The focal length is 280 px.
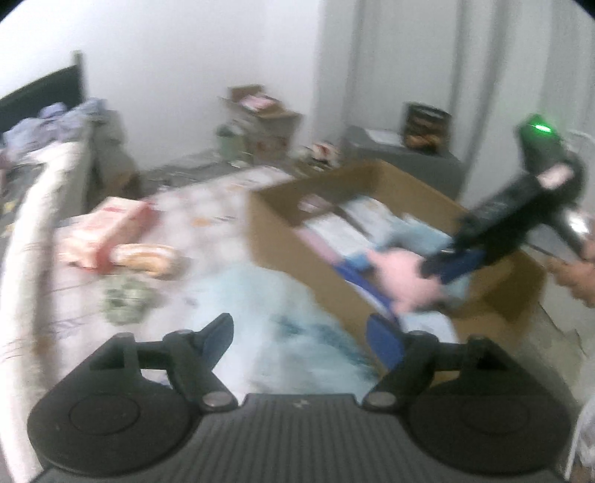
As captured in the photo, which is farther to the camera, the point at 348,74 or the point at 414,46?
the point at 348,74

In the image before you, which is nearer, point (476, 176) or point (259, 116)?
point (476, 176)

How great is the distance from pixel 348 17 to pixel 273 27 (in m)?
0.529

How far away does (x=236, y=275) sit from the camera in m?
0.272

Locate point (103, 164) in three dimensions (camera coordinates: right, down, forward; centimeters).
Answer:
(-133.4, -61.0, 145.7)

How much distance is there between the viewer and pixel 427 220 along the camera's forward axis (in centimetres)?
45.4

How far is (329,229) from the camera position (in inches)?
18.47

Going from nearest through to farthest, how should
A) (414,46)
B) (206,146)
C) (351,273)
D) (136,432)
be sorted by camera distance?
(136,432), (351,273), (414,46), (206,146)

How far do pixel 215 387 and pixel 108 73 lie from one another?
1.953m

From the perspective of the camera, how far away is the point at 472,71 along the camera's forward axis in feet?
3.034

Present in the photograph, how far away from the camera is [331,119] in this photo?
1.652m

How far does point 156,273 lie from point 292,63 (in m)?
1.669

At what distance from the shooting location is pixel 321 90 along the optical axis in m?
1.479

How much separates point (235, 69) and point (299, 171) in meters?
0.911

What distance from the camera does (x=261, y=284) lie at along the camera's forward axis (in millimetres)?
263

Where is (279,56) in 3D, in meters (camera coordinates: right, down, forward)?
(-0.151, -1.336, 1.530)

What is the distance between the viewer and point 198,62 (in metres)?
1.436

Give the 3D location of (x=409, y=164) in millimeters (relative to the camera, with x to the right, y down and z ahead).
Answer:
(475, -399, 1126)

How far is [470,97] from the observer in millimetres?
1006

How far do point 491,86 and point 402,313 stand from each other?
4.116 ft

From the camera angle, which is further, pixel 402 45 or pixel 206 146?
pixel 206 146

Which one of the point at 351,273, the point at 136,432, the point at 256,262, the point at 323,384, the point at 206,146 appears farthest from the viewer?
the point at 206,146

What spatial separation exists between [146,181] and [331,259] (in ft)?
5.291
